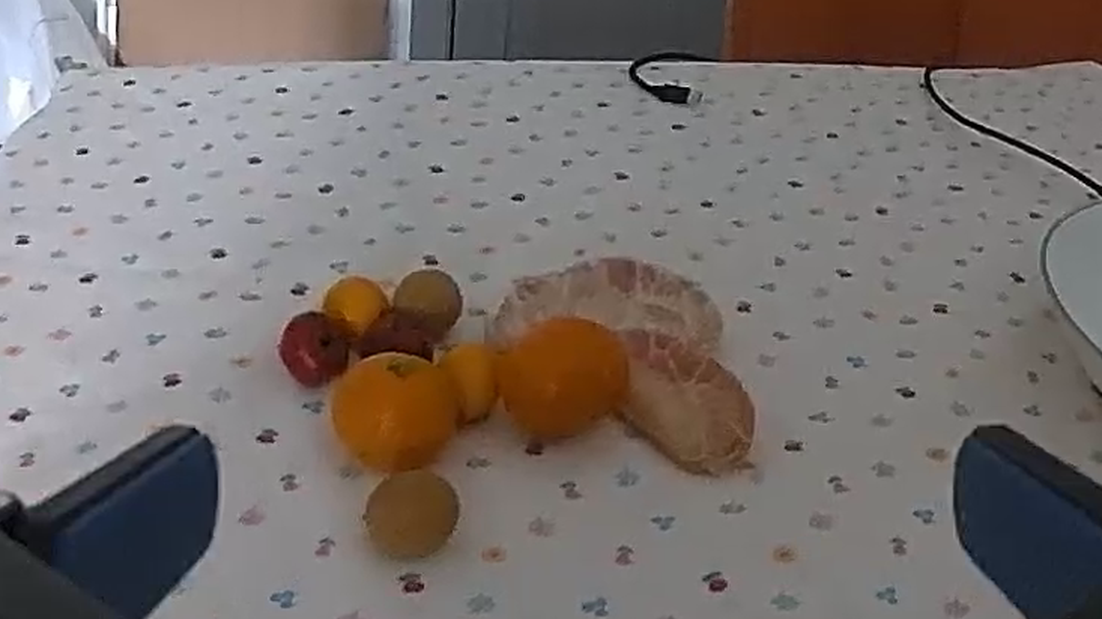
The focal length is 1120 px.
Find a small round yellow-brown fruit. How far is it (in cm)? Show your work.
Pixel: (408, 519)
Opposite edges: (364, 514), (459, 514)
Size in the image = 459 - 364 = 95 px
Physical size ≈ 2.8 cm
Depth = focal length × physical size / size in the image = 1120 × 2.8 / 95 = 33.0 cm
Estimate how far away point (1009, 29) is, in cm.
95.0
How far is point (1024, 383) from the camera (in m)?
0.416
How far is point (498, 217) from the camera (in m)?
0.499
